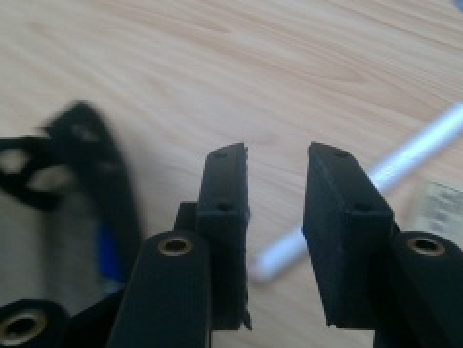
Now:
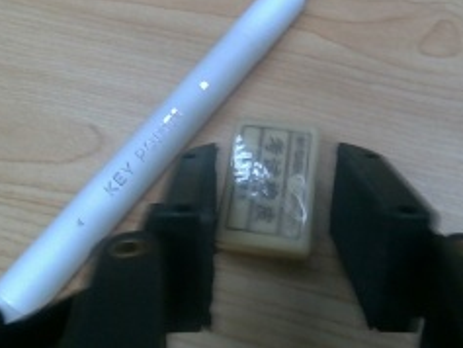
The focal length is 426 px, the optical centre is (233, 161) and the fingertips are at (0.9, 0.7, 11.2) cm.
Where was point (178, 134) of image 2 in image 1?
[392, 180]
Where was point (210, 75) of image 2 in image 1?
[413, 153]
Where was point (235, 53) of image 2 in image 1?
[428, 144]
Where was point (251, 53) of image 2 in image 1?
[437, 145]
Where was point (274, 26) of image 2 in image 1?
[453, 133]
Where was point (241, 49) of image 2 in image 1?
[432, 142]
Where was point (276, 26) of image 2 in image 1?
[454, 133]
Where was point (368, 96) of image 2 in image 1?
out of view
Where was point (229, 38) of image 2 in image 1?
[424, 134]
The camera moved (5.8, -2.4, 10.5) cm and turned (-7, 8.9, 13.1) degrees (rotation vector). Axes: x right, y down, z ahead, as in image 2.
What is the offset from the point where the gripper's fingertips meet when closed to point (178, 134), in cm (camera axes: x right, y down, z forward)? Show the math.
In image 1: (392, 180)
Lens distortion: small
Without the rotation = (392, 180) rotated by (7, -8.9, -13.1) degrees = (316, 101)
Parallax in x = 316 − 178 = 138 px
Pixels from centre = 316 − 233 = 83 px
Depth = (focal length × move right − pixels from centre × move ahead) ÷ parallax = (426 × 5.8 − 83 × 10.5) ÷ 138 = (2470.8 − 871.5) ÷ 138 = 1599.3 ÷ 138 = 11.6 cm
Right of the camera = (x − centre x) × depth ÷ focal length = (178 − 233) × 11.6 ÷ 426 = -1.5 cm
Down from the camera = (y − centre y) × depth ÷ focal length = (134 − 161) × 11.6 ÷ 426 = -0.7 cm
From the fingertips = (right, down, depth) − fingertips = (-1.5, -0.7, 11.6) − (0.9, 0.7, 11.2) = (-2.4, -1.4, 0.4) cm
Between the fingers? maybe
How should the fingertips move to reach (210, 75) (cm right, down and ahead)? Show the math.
In image 1: (413, 153)
Lens distortion: small
Without the rotation = (413, 153) rotated by (7, -8.9, -13.1) degrees = (330, 71)
Parallax in x = 330 − 210 = 120 px
Pixels from centre = 330 − 233 = 97 px
Depth = (focal length × move right − pixels from centre × move ahead) ÷ parallax = (426 × 5.8 − 97 × 10.5) ÷ 120 = (2470.8 − 1018.5) ÷ 120 = 1452.3 ÷ 120 = 12.1 cm
Right of the camera = (x − centre x) × depth ÷ focal length = (210 − 233) × 12.1 ÷ 426 = -0.7 cm
Down from the camera = (y − centre y) × depth ÷ focal length = (75 − 161) × 12.1 ÷ 426 = -2.4 cm
From the fingertips = (right, down, depth) − fingertips = (-0.7, -2.4, 12.1) − (0.9, 0.7, 11.2) = (-1.6, -3.1, 0.9) cm
Between the fingers? no
